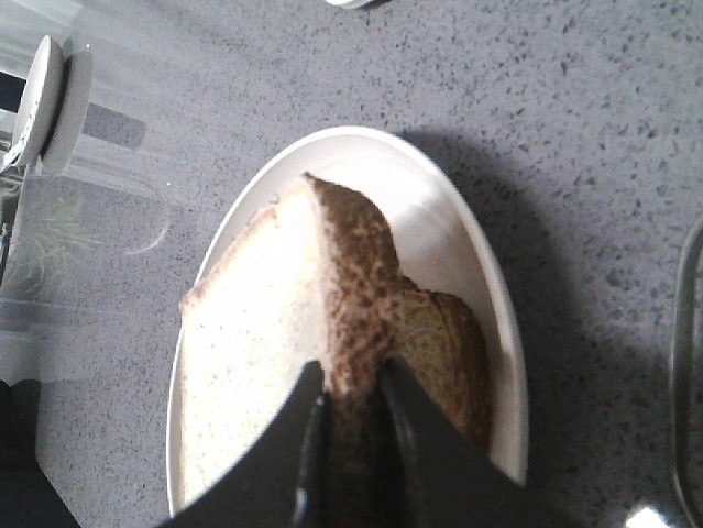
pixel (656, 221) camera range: 13.4 cm.
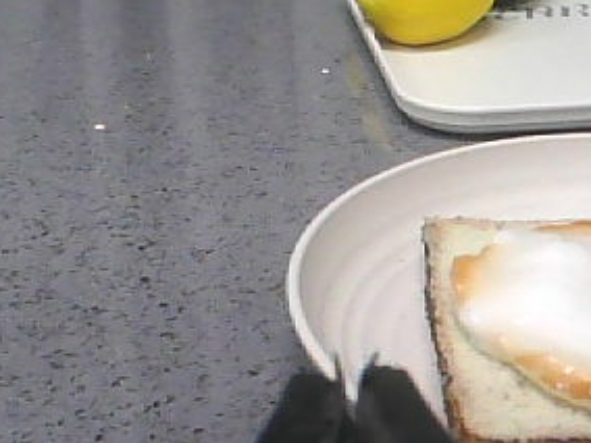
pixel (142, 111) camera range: 46.0 cm.
